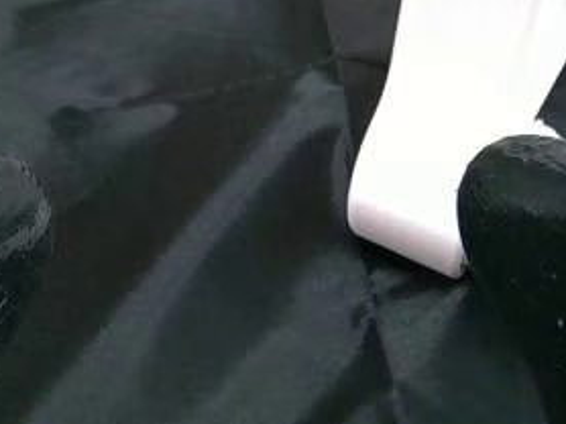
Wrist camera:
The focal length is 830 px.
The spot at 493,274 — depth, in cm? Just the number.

10.1

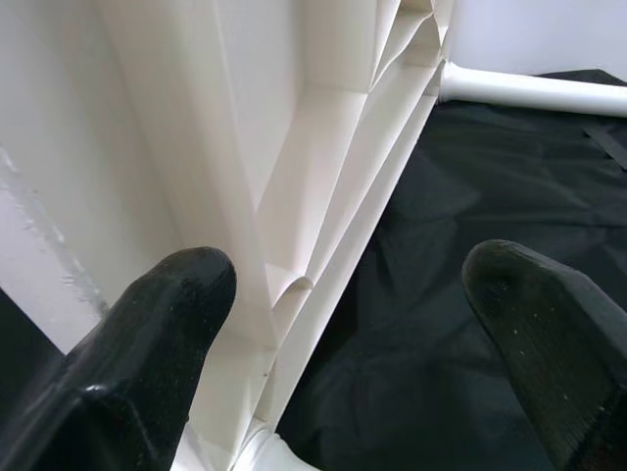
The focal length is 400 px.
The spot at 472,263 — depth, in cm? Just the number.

9.7

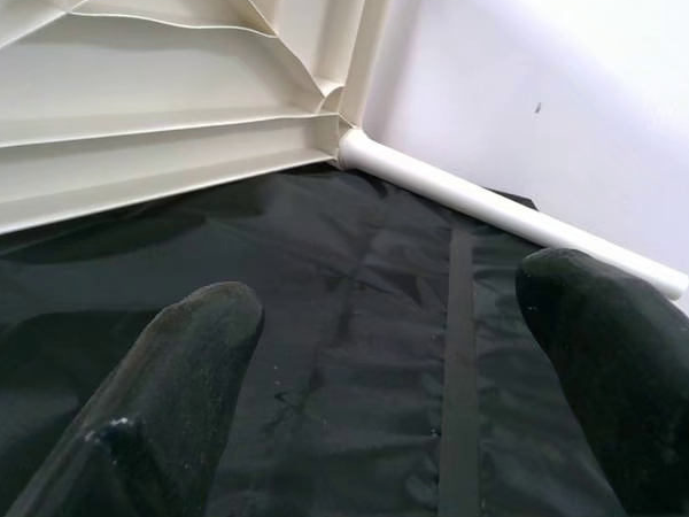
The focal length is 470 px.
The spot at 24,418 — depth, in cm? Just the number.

17.9

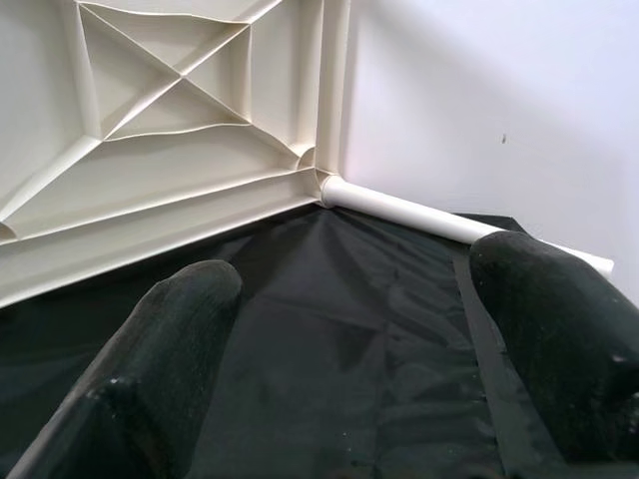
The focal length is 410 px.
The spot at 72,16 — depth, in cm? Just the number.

29.2

